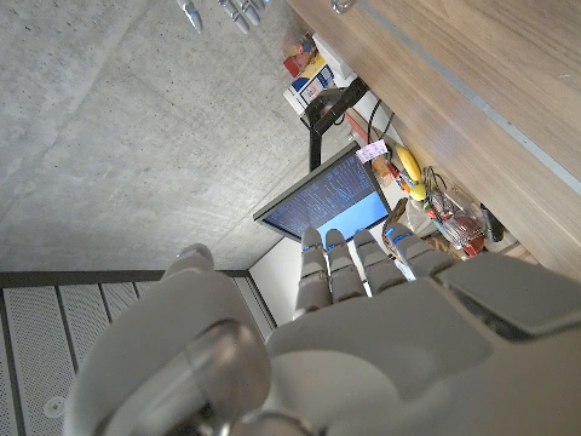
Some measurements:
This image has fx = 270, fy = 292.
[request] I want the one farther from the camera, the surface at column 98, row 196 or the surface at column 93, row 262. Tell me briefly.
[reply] The surface at column 93, row 262 lies farther out.
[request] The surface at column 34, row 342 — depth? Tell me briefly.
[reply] Roughly 45.2 inches.
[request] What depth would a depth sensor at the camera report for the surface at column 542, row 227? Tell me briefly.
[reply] Approximately 15.0 inches.
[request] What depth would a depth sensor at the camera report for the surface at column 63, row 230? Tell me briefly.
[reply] The depth is 49.4 inches.
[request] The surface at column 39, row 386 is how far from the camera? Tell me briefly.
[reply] Estimated at 42.0 inches.
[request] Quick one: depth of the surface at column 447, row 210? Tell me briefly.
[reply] 33.1 inches.
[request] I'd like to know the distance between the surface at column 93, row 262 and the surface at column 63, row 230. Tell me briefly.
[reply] Roughly 12.2 inches in a straight line.
